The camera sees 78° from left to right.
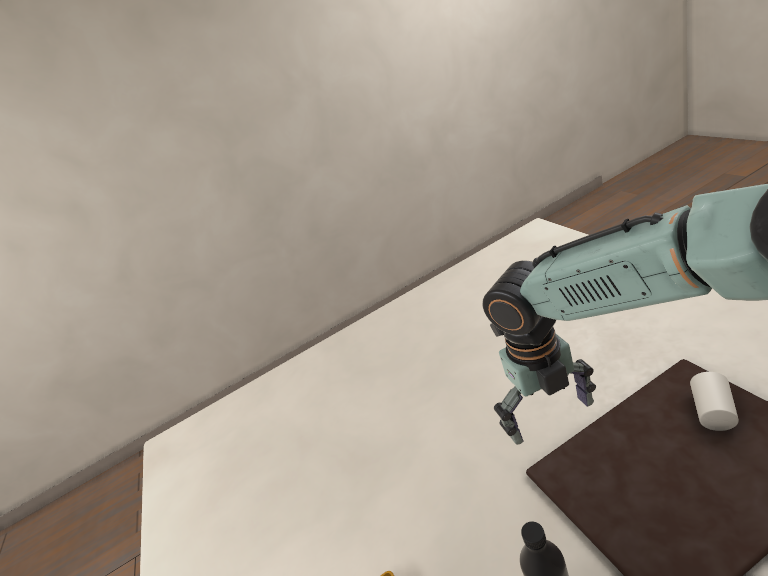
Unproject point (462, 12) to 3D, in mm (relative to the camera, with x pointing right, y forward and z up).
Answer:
(443, 2674, 1555)

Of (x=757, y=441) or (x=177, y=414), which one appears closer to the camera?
(x=757, y=441)

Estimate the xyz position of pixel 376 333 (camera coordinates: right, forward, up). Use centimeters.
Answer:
(-2.6, 165.4, -15.9)

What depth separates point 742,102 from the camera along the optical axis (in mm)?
3302

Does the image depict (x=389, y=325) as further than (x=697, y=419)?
Yes

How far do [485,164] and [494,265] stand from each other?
154.3cm

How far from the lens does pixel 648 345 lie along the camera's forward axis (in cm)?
121.0

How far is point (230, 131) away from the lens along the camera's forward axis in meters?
2.40

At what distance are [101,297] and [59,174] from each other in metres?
0.63

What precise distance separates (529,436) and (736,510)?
395mm

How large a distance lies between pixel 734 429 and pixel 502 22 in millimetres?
2615

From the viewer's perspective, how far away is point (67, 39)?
2015 millimetres

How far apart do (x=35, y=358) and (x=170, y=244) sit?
88.0cm

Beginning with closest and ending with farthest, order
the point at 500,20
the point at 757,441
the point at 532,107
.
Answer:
the point at 757,441 → the point at 500,20 → the point at 532,107

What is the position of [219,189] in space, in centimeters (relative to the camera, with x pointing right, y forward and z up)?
(-86.1, 247.9, 51.5)

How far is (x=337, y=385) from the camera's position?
1.49 m

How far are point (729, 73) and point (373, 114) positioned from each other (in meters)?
2.58

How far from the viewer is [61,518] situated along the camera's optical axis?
8.351ft

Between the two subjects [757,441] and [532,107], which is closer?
[757,441]

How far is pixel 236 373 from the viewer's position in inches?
114.03

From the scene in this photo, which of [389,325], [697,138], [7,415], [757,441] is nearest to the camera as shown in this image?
[757,441]

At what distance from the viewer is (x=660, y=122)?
3.60 meters

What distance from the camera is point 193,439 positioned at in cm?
151.3
